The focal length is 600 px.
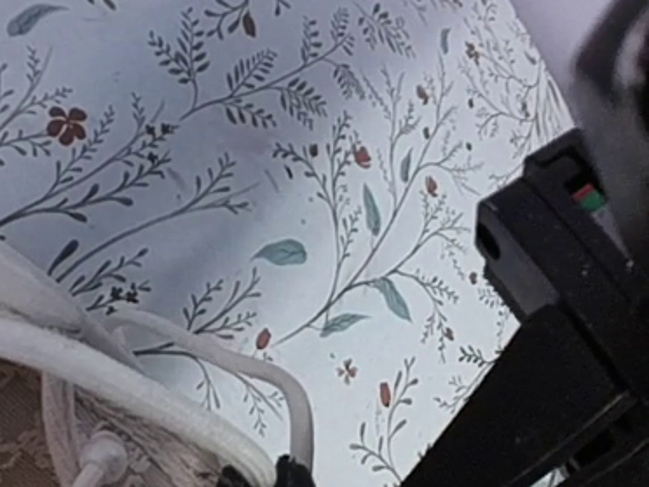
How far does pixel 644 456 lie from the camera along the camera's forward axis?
0.076 m

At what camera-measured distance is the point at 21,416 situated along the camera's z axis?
0.377ft

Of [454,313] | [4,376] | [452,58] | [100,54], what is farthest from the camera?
[452,58]

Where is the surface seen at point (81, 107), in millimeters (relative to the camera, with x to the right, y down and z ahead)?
(-78, -43, 176)

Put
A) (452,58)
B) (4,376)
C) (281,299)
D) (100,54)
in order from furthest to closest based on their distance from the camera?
(452,58), (281,299), (100,54), (4,376)

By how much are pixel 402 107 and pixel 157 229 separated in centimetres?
17.1

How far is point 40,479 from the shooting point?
115 millimetres

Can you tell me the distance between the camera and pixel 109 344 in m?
0.126

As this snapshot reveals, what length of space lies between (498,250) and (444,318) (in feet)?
0.631

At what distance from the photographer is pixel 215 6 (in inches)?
9.02

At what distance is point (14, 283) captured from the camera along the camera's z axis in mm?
107

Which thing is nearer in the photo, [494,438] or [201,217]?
[494,438]

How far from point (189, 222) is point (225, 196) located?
0.020 m

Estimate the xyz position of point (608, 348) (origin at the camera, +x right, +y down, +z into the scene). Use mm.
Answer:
(44, 17, 84)

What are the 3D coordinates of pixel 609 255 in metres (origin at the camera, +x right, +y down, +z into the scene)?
(0.048, 0.003, 0.093)

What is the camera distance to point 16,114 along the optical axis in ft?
0.522

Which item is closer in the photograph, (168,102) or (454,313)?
(168,102)

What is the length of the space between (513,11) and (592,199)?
465 mm

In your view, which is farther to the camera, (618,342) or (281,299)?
(281,299)

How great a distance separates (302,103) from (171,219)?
3.57 inches

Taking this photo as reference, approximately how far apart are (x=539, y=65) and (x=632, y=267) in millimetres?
474

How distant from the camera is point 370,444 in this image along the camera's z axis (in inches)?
9.40

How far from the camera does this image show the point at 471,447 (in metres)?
0.089
